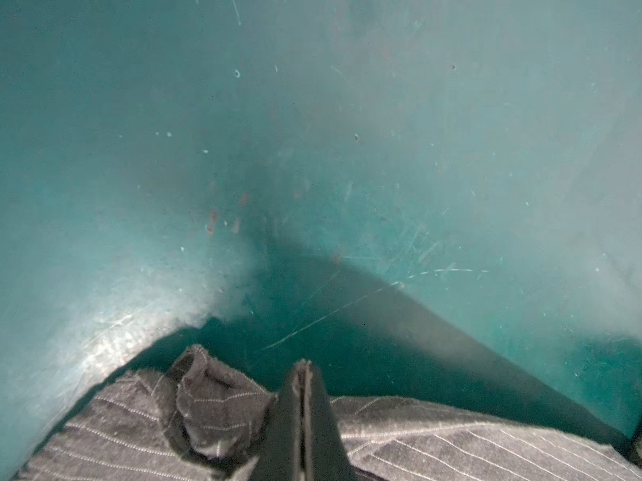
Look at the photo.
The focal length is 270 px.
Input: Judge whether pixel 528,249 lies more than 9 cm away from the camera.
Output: yes
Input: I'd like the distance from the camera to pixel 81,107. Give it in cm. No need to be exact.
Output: about 9 cm
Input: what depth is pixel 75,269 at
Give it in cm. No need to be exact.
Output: about 10 cm
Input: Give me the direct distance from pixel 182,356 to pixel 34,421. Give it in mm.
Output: about 66 mm
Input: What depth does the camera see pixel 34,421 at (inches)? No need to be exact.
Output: about 4 in
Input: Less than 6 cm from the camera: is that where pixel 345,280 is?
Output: no
